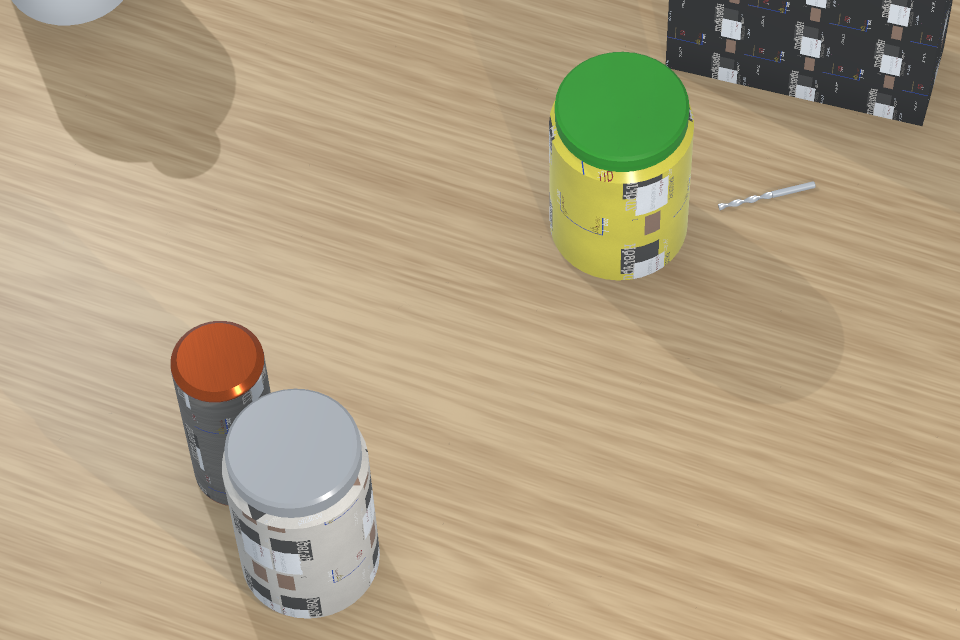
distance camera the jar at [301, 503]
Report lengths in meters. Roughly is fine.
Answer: 1.6
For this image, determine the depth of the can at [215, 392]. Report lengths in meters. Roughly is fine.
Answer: 1.6
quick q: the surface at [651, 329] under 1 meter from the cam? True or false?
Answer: false
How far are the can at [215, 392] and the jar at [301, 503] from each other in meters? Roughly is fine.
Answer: 0.1
